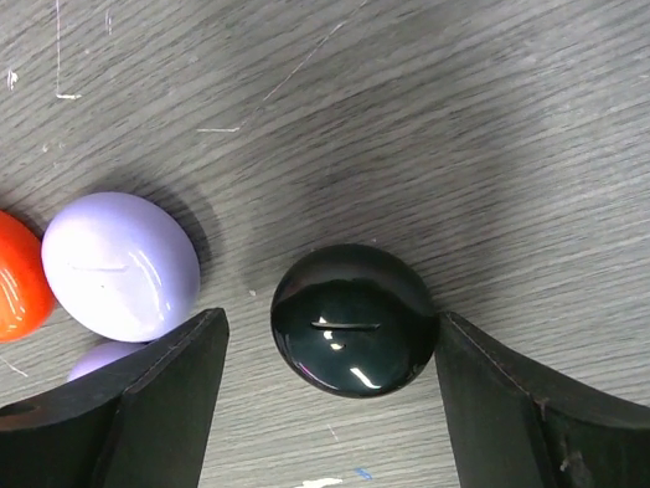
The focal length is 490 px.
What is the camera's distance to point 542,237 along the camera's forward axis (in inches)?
5.20

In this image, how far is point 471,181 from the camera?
0.130 metres

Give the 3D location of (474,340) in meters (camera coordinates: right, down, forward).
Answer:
(0.035, 0.023, 0.113)

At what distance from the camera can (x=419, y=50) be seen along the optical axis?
12.0cm

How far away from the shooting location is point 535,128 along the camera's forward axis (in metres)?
0.121

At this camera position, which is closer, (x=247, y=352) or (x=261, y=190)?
(x=261, y=190)

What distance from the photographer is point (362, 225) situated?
0.142 m

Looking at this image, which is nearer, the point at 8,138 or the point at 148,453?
the point at 148,453

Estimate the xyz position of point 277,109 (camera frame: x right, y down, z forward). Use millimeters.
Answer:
(-13, -36, 134)

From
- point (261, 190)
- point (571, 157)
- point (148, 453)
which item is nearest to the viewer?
point (148, 453)

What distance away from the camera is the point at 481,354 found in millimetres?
103

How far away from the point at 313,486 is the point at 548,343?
0.112 m

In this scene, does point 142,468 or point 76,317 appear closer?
point 142,468

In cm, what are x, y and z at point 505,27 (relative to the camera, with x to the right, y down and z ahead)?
(4.2, -5.0, 11.4)

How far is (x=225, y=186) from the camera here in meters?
0.147

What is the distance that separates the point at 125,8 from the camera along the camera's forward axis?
131mm

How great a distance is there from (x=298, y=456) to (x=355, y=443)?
0.083 ft

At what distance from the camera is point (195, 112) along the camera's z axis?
139 mm

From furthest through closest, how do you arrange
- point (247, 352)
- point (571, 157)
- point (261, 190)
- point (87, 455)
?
point (247, 352), point (261, 190), point (571, 157), point (87, 455)

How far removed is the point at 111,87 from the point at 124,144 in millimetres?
16

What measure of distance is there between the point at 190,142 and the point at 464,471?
0.378ft

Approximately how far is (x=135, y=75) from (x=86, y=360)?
0.326ft

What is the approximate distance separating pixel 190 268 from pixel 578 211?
0.363 ft
